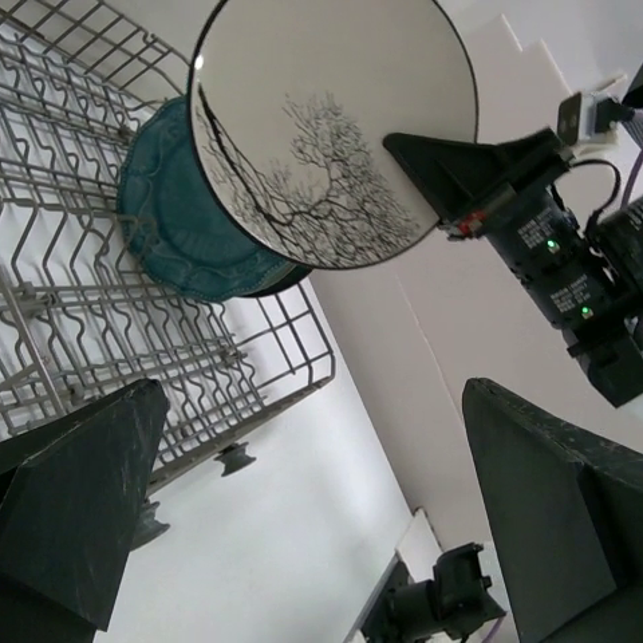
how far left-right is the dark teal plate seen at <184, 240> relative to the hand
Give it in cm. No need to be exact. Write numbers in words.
Fourteen centimetres left
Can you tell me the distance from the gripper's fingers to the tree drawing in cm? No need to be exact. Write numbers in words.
Twenty-six centimetres
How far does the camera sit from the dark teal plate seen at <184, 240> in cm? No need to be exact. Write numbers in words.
Fifty-two centimetres
